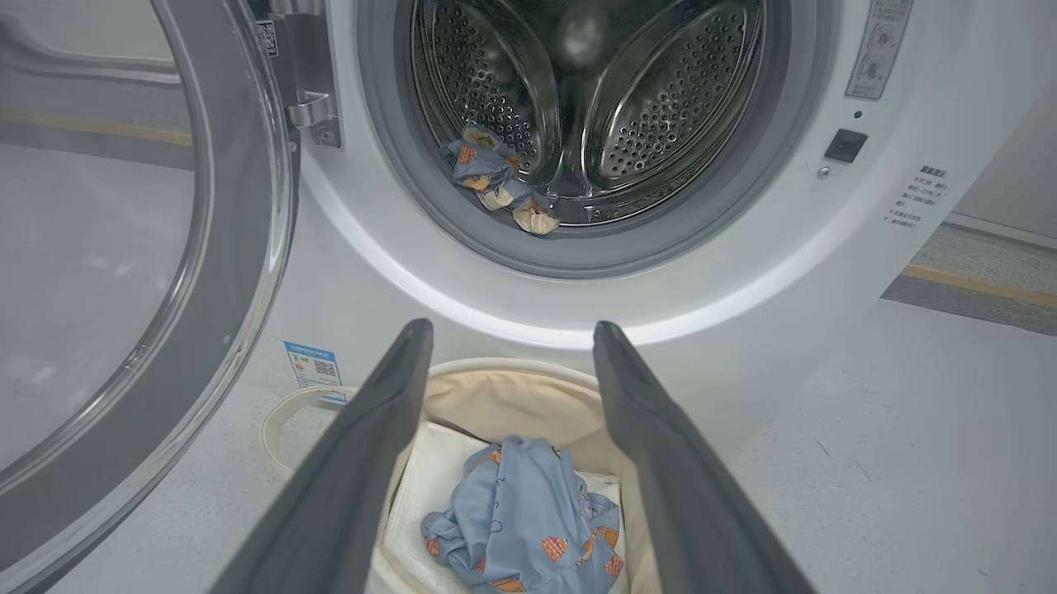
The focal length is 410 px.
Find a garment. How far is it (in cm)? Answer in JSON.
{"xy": [523, 537], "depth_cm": 34.8}
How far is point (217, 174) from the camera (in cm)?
22.3
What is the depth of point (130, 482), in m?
0.169
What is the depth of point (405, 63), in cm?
32.4
